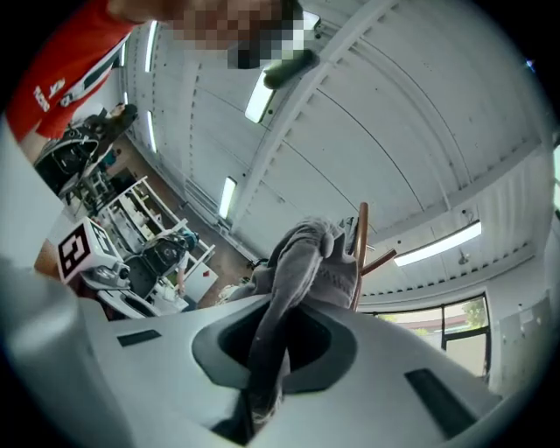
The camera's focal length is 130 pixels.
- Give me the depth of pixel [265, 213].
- 8.7 ft or so.
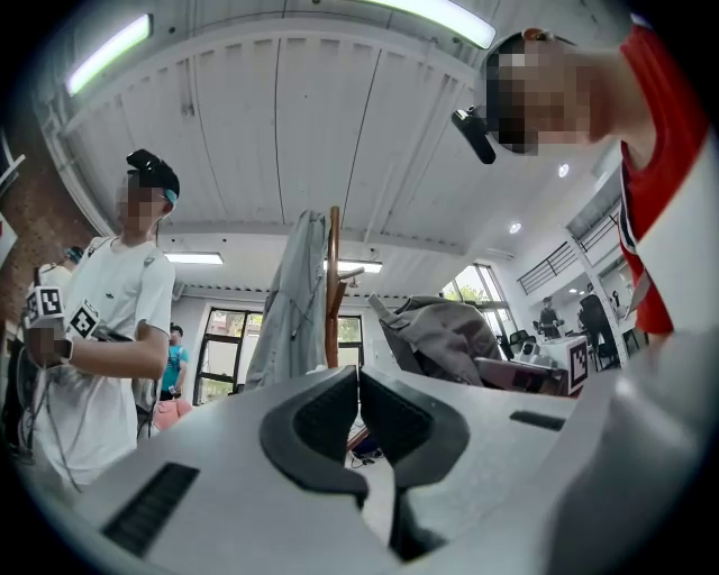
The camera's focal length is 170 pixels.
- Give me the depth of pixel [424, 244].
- 8.0 ft or so.
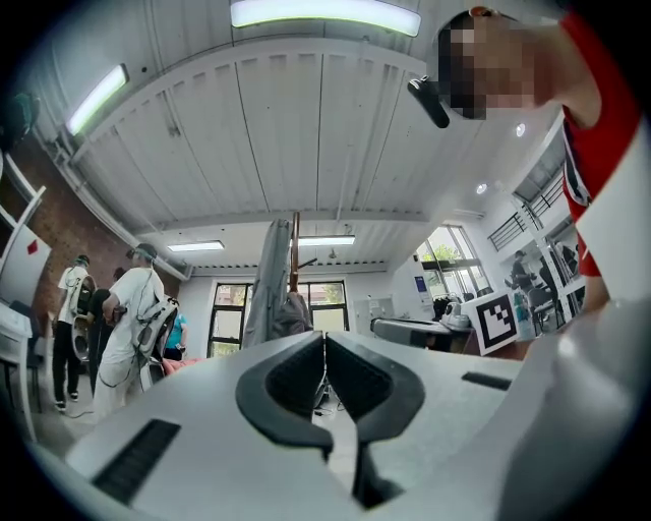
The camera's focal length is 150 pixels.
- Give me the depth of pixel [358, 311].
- 11.4 ft or so.
